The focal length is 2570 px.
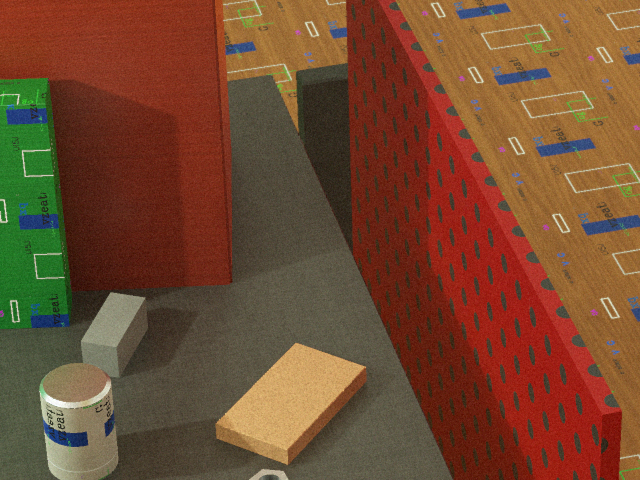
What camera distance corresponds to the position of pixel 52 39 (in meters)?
2.776

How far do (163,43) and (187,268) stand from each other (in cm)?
30.1

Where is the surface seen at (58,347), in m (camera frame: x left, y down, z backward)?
(0.294, 0.121, -2.882)

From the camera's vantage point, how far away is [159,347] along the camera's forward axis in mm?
2877

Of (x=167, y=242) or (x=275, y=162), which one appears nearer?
(x=167, y=242)

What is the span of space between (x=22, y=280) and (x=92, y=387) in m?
0.273

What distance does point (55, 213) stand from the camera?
2823mm

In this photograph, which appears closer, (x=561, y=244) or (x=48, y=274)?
(x=48, y=274)

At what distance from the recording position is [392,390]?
9.187ft

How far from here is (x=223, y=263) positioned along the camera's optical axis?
9.689 ft

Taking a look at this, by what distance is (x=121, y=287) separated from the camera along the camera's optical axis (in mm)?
2968

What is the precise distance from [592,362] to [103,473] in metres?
0.531

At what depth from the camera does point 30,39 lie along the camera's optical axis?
9.104 ft

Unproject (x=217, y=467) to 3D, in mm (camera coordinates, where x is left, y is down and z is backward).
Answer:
(108, 240, -2703)

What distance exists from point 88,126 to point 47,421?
14.45 inches

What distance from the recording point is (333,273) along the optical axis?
298.3cm

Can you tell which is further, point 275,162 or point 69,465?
point 275,162
